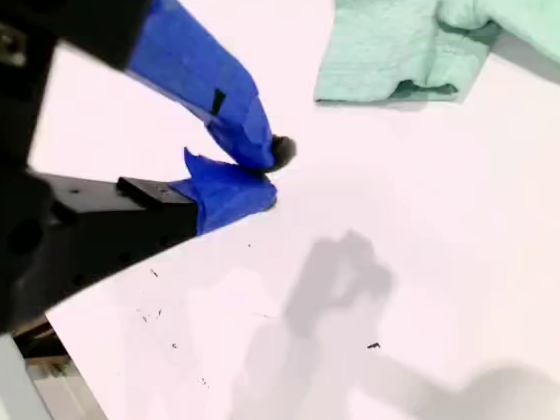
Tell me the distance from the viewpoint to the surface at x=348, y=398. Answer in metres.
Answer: 0.136 metres.
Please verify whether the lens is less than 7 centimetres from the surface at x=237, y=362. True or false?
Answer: False.
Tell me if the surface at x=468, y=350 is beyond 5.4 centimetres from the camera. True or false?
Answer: True.
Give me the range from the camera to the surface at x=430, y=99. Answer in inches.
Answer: 5.3 inches.
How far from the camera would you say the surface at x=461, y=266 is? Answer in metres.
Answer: 0.120 metres.
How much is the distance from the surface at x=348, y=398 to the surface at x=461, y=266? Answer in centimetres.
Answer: 6.1 centimetres.
